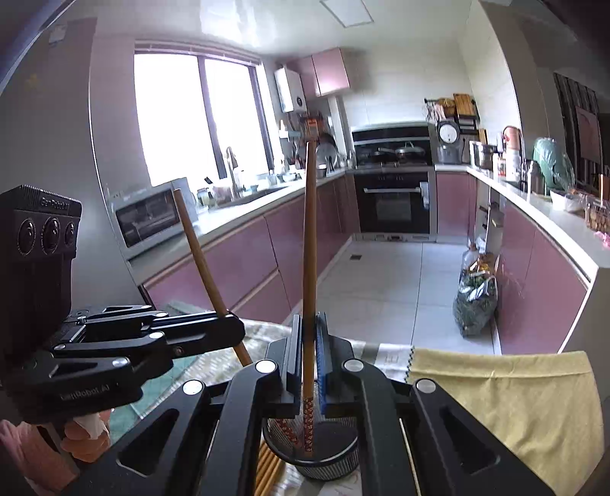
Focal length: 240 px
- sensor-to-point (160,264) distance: 70 centimetres
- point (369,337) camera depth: 129 centimetres
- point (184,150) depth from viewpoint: 137 centimetres
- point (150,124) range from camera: 107 centimetres
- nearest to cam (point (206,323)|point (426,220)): Point (206,323)
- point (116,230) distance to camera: 69 centimetres
